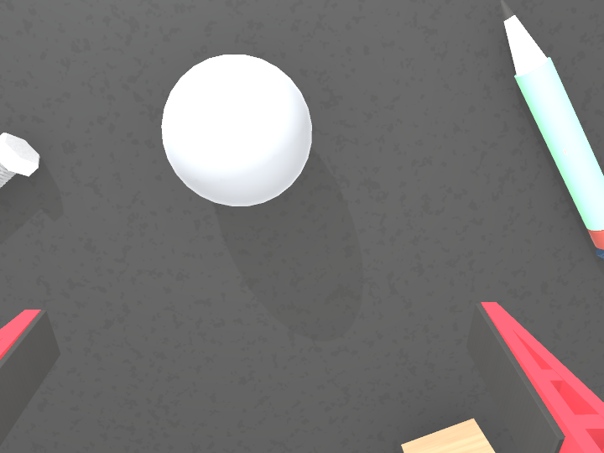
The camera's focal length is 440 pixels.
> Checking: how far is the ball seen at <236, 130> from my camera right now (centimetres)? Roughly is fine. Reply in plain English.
Roughly 11cm from the viewpoint.
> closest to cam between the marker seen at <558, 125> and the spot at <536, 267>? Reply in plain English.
Going with the marker seen at <558, 125>.
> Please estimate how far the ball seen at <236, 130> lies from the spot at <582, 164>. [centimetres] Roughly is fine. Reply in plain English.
Approximately 12cm.
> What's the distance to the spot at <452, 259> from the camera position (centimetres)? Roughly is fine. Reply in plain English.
Its depth is about 16cm.
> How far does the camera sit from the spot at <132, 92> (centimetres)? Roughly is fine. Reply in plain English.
Maybe 14cm.
